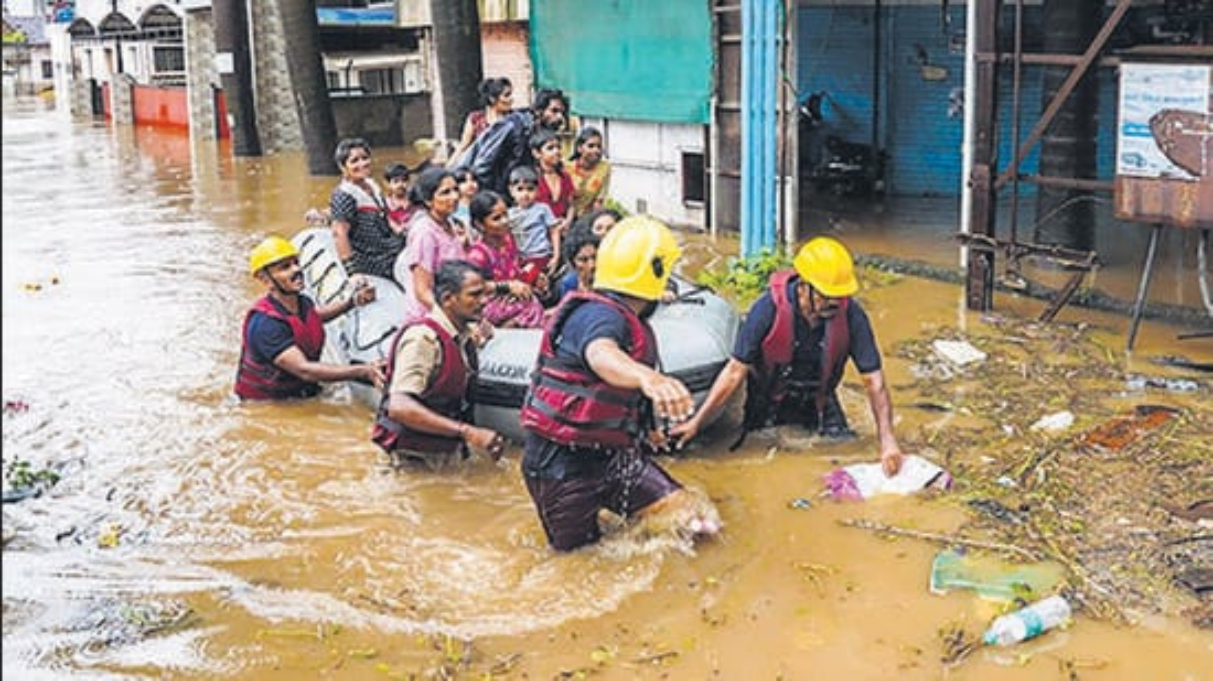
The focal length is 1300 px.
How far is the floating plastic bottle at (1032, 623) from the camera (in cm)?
460.5
